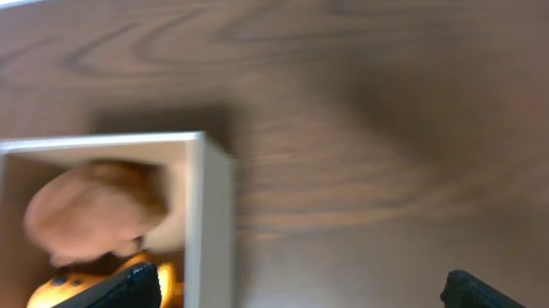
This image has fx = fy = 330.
To tap the brown plush on the edge farthest from the gripper, which edge should the gripper aim for, left or right as seen by the camera?
(A) left (B) right
A
Suppose the brown plush gets bumped leftward in the photo. Does that move it toward the centre?
(A) yes (B) no
B
